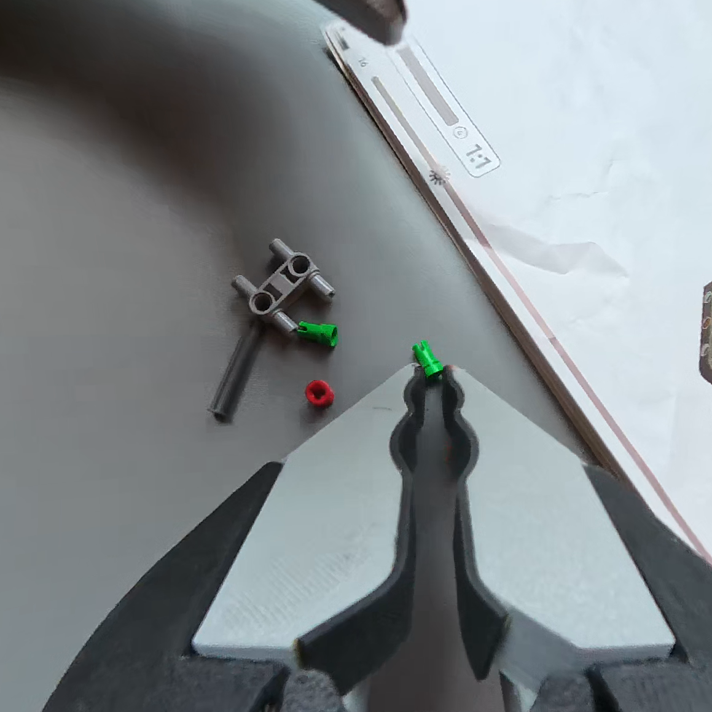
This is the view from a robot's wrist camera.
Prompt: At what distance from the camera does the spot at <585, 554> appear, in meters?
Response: 0.069 meters

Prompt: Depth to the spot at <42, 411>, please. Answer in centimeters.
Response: 16.5 centimeters

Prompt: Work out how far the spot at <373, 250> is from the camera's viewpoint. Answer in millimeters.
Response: 165 millimeters

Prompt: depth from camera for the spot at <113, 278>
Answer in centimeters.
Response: 17.3 centimeters

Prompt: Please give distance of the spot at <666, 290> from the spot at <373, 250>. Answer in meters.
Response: 0.093 meters

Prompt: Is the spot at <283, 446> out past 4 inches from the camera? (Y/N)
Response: Y

